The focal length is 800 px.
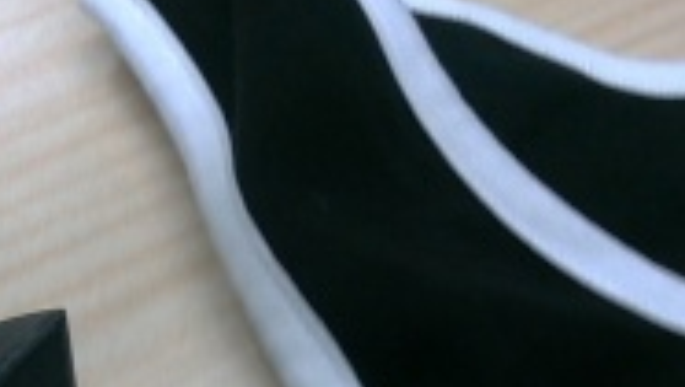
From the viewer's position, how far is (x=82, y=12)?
7.24 inches

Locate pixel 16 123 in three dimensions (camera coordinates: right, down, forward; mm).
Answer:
(-65, -13, 165)

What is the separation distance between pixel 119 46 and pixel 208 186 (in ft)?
0.126

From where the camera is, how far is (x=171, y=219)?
0.153 metres

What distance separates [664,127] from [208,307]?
0.345ft

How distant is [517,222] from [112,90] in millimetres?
88

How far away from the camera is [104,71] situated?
0.571ft

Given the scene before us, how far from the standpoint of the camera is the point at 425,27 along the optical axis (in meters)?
0.184

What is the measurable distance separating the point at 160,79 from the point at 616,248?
9.5 centimetres

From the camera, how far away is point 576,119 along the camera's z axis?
17.3 centimetres

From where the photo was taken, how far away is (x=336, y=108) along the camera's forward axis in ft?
0.527

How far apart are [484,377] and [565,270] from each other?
29 millimetres

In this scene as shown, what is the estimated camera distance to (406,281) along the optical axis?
0.476 feet

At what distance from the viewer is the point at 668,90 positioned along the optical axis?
0.592ft

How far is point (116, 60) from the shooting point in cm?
17.6

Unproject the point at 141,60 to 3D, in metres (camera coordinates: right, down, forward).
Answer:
(-0.039, -0.026, 0.164)

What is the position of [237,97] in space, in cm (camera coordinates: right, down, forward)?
(-2.0, -1.8, 15.9)

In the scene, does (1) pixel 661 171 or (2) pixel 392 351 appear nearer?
(2) pixel 392 351

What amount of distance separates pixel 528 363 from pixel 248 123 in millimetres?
69
